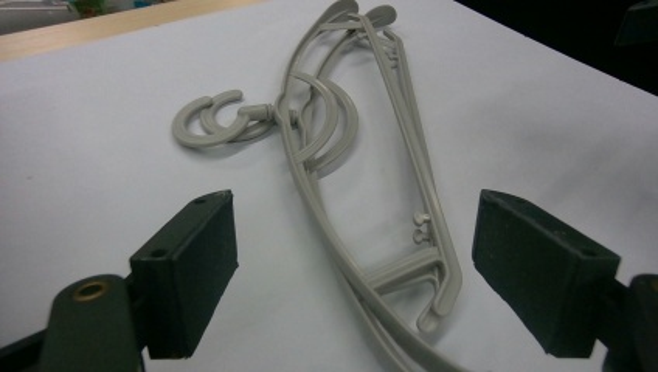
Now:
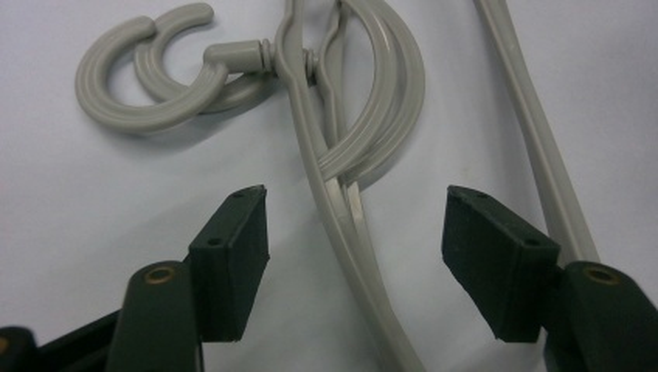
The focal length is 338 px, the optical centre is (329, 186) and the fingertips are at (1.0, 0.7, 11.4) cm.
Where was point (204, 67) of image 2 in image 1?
[237, 117]
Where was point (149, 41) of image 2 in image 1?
[208, 108]
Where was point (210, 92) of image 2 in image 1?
[238, 129]
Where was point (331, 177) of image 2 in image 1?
[299, 162]
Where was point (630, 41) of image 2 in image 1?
[496, 104]
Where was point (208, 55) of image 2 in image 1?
[240, 111]
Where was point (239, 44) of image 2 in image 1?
[256, 106]
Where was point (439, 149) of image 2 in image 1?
[368, 159]
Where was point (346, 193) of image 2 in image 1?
[309, 175]
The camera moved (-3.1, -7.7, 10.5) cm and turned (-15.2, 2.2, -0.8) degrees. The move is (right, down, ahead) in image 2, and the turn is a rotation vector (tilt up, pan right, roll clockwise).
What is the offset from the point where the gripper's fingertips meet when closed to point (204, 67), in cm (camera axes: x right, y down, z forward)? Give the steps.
Same point in image 1: (237, 117)
Lens distortion: small
With the camera's turn undone = (237, 117) rotated by (15.2, -2.2, 0.8) degrees = (215, 13)
Shift in y = 13 − 67 = -54 px
Pixels from centre = 13 − 186 = -173 px
Depth = (focal length × move down − pixels from centre × move ahead) ÷ shift = (338 × (-7.7) − (-173) × 10.5) ÷ (-54) = (-2602.6 − (-1816.5)) ÷ (-54) = -786.1 ÷ (-54) = 14.6 cm
Right of the camera = (x − centre x) × depth ÷ focal length = (204 − 329) × 14.6 ÷ 338 = -5.4 cm
Down from the camera = (y − centre y) × depth ÷ focal length = (67 − 186) × 14.6 ÷ 338 = -5.1 cm
From the fingertips = (right, down, depth) − fingertips = (-5.4, -5.1, 14.6) − (1.0, 0.7, 11.4) = (-6.4, -5.8, 3.2) cm
Between the fingers? no
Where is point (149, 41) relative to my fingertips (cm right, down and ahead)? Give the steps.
Same point in image 1: (208, 108)
Lens distortion: small
With the camera's turn undone = (208, 108) rotated by (15.2, -2.2, 0.8) degrees = (181, 1)
Shift in y = 1 − 41 = -40 px
Pixels from centre = 1 − 186 = -185 px
Depth = (focal length × move down − pixels from centre × move ahead) ÷ shift = (338 × (-7.7) − (-185) × 10.5) ÷ (-40) = (-2602.6 − (-1942.5)) ÷ (-40) = -660.1 ÷ (-40) = 16.5 cm
Right of the camera ≈ -8.9 cm
Down from the camera ≈ -7.2 cm
From the fingertips = (right, down, depth) − fingertips = (-8.9, -7.2, 16.5) − (1.0, 0.7, 11.4) = (-9.9, -7.9, 5.1) cm
Between the fingers? no
